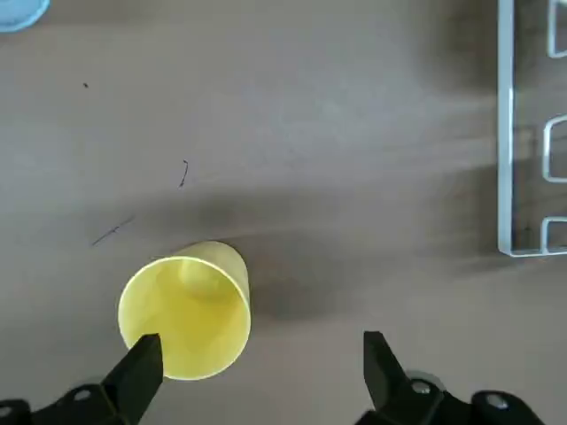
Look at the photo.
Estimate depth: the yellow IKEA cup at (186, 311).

252 millimeters.

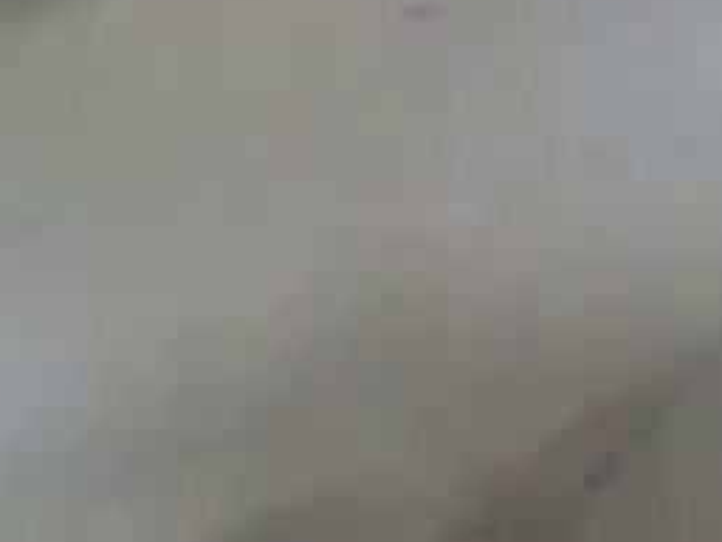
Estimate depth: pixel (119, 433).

275 millimeters.

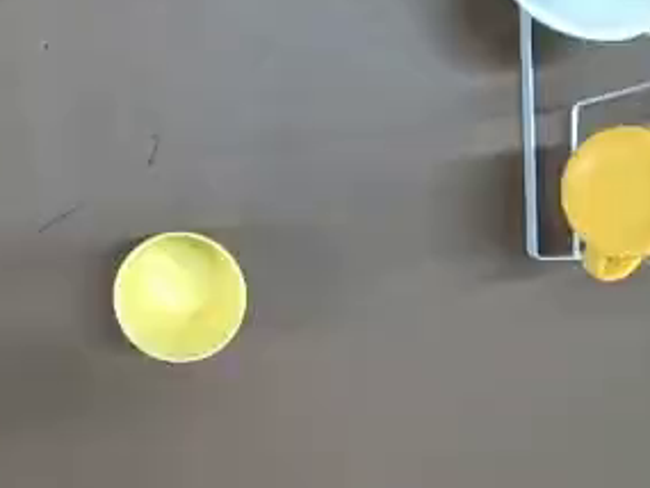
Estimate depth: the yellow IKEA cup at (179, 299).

557 millimeters.

